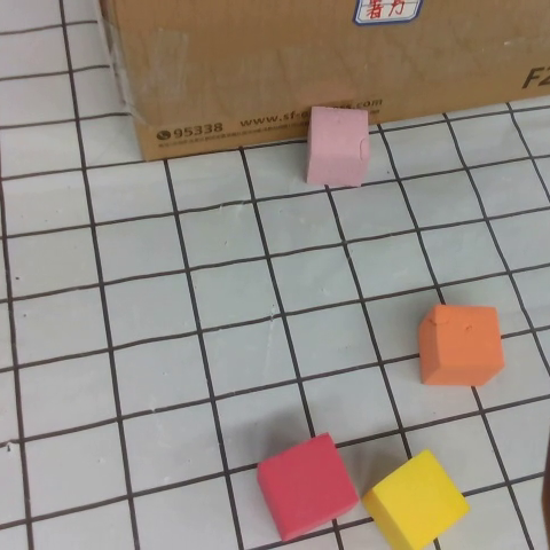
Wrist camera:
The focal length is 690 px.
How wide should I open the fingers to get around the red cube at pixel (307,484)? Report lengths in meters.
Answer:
0.041
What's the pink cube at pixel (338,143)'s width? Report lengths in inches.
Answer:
1.5
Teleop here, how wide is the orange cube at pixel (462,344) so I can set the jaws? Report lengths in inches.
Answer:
1.9
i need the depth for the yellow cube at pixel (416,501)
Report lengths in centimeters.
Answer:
33.8
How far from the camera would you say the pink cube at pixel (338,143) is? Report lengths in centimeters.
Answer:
42.2
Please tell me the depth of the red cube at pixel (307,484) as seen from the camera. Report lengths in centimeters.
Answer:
33.1
